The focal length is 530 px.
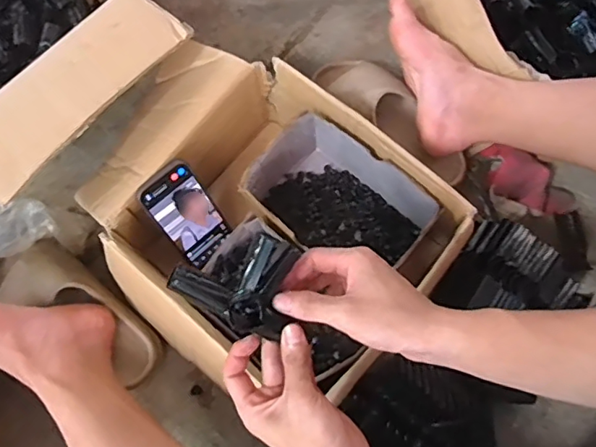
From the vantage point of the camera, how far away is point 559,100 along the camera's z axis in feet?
1.943

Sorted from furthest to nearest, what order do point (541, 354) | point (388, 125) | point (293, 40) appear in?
point (293, 40) > point (388, 125) > point (541, 354)

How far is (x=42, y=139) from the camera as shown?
2.020ft

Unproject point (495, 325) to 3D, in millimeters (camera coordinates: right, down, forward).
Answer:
(150, 78, 405)

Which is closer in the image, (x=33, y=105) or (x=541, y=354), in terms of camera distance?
(x=541, y=354)

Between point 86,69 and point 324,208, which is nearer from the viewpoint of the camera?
point 86,69

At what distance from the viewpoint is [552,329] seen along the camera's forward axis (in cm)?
40.0

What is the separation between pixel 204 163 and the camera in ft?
2.176

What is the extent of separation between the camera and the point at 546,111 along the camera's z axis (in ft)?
1.965

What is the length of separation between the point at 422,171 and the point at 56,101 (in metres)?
0.436

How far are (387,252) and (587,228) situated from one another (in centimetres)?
28.6

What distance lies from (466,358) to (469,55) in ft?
1.448

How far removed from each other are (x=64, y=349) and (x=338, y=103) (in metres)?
0.419

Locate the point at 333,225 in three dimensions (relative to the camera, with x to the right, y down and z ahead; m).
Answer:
(0.047, 0.002, 0.712)

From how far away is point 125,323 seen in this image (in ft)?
2.179

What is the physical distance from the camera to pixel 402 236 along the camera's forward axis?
68.9 centimetres

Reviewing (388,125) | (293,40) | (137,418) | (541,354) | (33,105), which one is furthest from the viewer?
(293,40)

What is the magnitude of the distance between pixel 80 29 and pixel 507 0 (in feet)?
1.829

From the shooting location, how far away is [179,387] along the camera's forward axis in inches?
26.70

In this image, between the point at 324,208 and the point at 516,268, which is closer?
the point at 516,268

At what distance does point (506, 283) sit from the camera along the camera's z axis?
0.630 m

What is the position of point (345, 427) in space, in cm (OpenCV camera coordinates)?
(3.8, 16.5, 43.1)

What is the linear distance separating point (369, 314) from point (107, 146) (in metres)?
0.533
